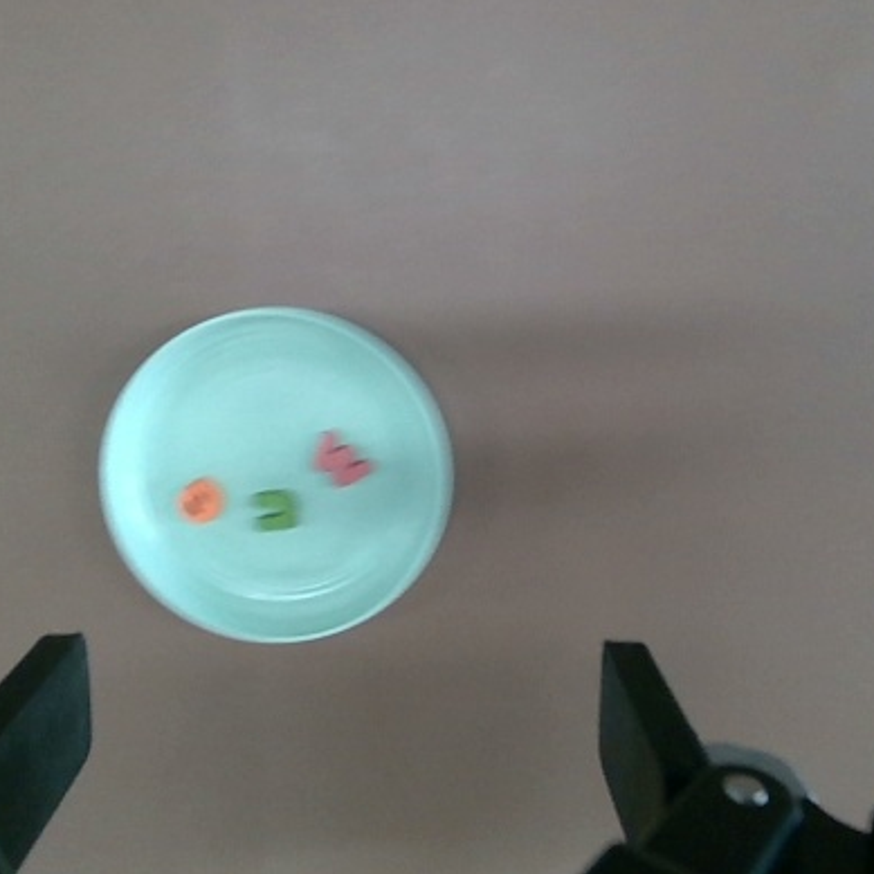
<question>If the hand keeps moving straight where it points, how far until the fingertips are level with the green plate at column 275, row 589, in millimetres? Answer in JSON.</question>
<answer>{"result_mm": 349}</answer>
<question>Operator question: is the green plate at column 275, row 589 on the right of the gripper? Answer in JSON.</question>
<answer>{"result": false}</answer>
